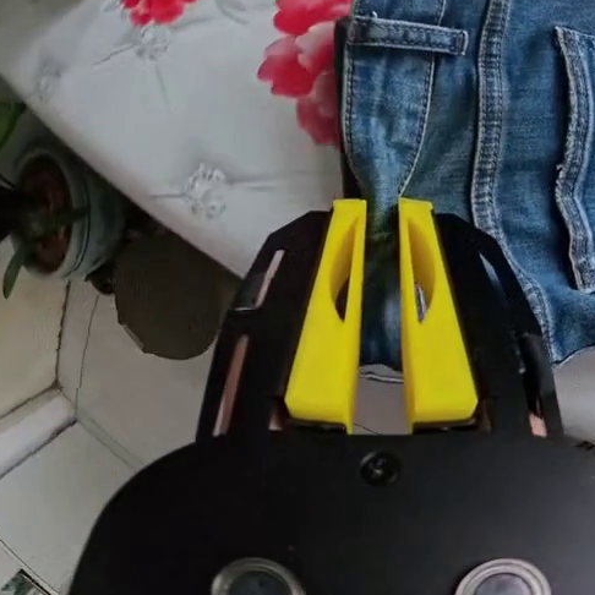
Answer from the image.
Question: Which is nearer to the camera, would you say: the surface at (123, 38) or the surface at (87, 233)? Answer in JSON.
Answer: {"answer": "surface at (123, 38)"}

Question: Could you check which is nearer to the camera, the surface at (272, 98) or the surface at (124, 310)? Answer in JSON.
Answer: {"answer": "surface at (272, 98)"}

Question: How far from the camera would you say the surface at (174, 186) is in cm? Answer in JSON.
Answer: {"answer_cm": 22.8}

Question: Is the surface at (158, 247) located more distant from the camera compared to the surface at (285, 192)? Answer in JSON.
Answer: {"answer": true}

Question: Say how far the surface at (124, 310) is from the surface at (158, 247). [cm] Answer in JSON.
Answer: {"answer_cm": 20.7}

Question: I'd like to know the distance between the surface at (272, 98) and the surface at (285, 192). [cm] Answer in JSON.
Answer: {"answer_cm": 6.2}

